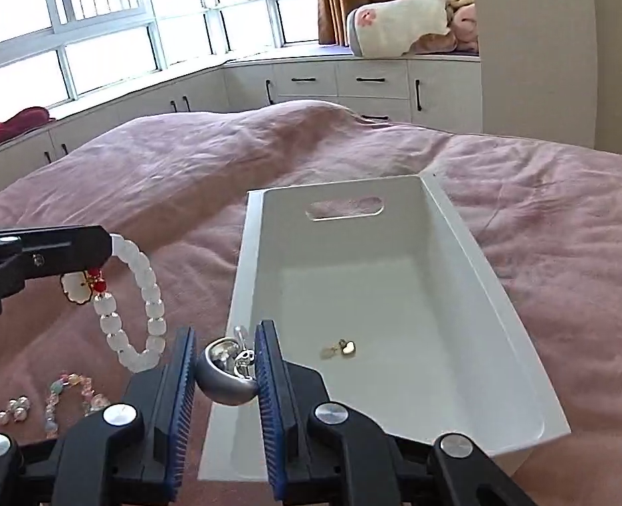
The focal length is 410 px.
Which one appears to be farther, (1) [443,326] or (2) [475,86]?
(2) [475,86]

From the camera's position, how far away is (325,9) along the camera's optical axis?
203.1 centimetres

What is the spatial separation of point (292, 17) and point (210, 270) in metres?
2.445

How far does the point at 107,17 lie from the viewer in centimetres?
195.9

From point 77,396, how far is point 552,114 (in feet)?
4.263

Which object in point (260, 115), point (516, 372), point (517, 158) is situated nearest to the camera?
point (516, 372)

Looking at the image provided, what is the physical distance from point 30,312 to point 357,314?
35.6 cm

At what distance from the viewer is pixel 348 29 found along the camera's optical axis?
1546 mm

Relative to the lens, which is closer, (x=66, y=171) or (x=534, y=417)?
(x=534, y=417)

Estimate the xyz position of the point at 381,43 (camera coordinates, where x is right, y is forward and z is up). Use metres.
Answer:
(0.318, 1.495, 0.830)

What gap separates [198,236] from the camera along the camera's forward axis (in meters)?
0.499

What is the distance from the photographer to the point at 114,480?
5.8 cm

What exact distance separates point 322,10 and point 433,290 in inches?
85.51

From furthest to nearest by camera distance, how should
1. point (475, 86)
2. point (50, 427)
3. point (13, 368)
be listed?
1. point (475, 86)
2. point (13, 368)
3. point (50, 427)

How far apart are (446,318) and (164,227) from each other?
0.362 metres

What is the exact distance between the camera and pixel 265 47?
2.453 meters

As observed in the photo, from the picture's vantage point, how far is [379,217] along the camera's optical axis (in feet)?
1.371

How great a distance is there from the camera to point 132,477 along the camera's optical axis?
59mm

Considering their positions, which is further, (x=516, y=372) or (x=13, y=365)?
(x=13, y=365)

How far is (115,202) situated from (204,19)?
2.666 m

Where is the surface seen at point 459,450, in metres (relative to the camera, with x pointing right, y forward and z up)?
(0.029, 0.068, -0.037)

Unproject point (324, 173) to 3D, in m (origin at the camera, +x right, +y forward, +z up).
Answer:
(0.021, 0.618, 0.119)

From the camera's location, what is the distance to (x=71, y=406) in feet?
0.952
